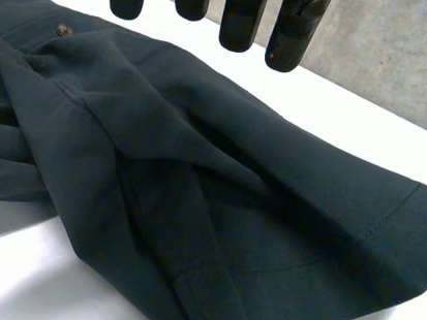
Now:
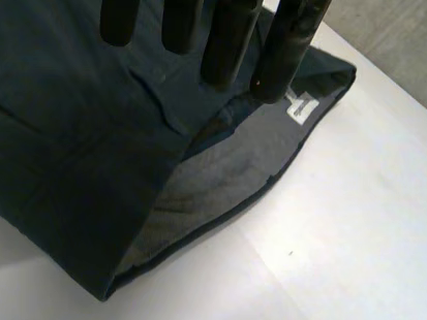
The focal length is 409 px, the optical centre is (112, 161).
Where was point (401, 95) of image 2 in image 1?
[343, 94]
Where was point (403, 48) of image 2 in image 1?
[331, 51]
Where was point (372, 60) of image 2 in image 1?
[308, 67]
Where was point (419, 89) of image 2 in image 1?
[356, 84]
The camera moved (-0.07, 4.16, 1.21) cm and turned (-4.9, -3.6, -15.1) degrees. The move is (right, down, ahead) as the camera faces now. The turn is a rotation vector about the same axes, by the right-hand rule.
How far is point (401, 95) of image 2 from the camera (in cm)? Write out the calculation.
Same point in image 1: (343, 94)
Lens distortion: too large to triangulate
Estimated depth ≈ 57.5 cm
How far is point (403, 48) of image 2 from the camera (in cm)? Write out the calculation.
Same point in image 1: (331, 51)
Lens distortion: too large to triangulate
Estimated depth ≈ 59.9 cm
